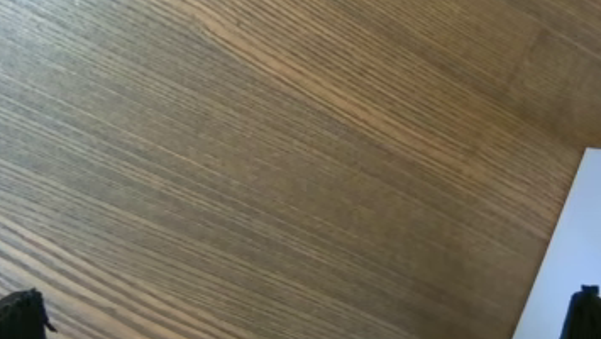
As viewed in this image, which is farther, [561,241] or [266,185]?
[561,241]

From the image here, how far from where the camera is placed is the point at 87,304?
0.889ft

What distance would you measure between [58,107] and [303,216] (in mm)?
130

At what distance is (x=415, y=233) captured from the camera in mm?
296

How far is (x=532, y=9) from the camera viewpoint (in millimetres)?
296

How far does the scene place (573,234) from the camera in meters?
0.294

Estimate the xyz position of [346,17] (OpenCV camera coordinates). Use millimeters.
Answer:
(24, -78, 279)

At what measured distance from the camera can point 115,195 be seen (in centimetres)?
26.8

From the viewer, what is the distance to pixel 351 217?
28.9 cm

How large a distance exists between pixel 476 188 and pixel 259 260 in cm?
12.2

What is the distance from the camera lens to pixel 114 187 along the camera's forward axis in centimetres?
26.7

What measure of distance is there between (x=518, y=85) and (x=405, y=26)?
7.3 cm

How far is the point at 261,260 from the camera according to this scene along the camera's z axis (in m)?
0.283

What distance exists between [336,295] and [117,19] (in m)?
0.176

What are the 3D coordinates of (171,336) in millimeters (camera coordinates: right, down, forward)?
(-64, 82, 279)

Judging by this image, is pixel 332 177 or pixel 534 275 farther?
pixel 534 275

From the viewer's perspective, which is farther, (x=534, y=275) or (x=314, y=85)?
(x=534, y=275)

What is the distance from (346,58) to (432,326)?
15.1cm

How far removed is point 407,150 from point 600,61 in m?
0.126

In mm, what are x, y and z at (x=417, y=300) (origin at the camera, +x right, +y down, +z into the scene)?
(62, 70, 300)

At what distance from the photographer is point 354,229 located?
0.951 ft
